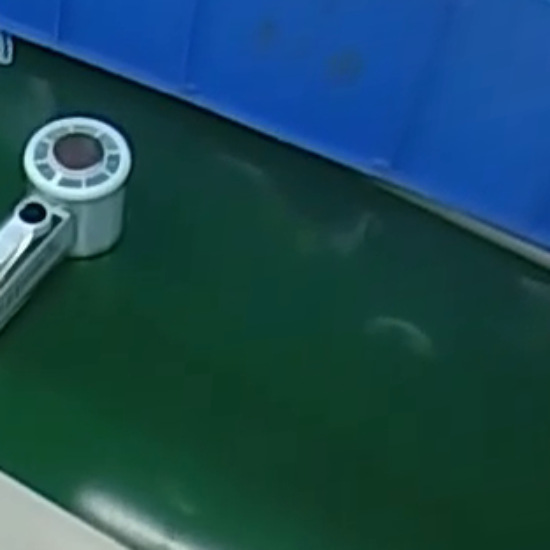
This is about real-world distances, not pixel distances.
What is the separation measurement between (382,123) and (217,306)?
0.145 metres

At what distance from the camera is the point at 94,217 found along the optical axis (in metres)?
0.652

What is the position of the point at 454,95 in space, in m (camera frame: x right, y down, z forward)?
(0.097, -0.098, 0.674)

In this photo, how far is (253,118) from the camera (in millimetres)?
734

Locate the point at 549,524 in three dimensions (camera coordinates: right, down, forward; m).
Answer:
(0.159, 0.146, 0.697)

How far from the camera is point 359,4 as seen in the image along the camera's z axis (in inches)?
26.69

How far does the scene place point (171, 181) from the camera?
70.4cm

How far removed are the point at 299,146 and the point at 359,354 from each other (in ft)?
0.453

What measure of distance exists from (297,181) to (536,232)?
0.467ft

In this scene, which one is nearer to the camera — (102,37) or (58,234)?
(58,234)

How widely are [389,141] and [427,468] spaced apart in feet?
0.626

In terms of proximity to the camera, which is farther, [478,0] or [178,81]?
[178,81]

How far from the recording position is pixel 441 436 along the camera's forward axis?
67.7 centimetres

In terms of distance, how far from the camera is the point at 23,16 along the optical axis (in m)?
0.764

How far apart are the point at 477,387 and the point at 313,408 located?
98 mm

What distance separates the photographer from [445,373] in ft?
2.240

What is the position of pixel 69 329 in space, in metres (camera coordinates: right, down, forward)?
(-0.117, 0.031, 0.663)

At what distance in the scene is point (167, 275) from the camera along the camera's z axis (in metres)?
0.673

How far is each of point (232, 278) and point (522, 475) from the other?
20.2 cm

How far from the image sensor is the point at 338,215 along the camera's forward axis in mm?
719
